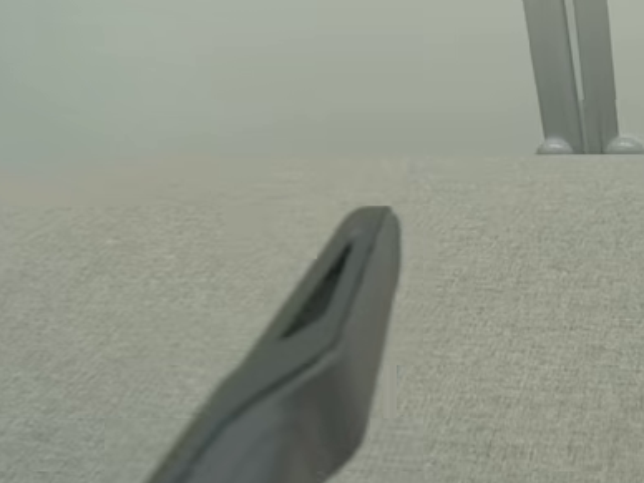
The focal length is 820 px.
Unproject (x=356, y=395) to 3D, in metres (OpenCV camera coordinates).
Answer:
(0.004, 0.016, 0.092)

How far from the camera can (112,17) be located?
0.965 m

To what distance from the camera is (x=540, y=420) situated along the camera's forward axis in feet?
0.938

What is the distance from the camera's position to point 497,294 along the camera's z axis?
0.355 meters

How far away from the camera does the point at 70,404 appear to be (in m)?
0.378

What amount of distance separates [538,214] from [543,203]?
12mm

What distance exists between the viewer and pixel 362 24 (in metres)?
0.821

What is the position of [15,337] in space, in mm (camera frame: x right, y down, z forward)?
(-139, 44, 436)

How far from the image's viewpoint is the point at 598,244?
370 mm

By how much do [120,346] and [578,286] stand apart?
20.6cm

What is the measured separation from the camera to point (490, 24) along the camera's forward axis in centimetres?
75.5

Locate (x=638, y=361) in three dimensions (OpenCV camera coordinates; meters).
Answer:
(0.117, 0.046, 0.295)

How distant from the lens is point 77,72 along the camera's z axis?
1035mm

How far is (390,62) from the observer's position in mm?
830
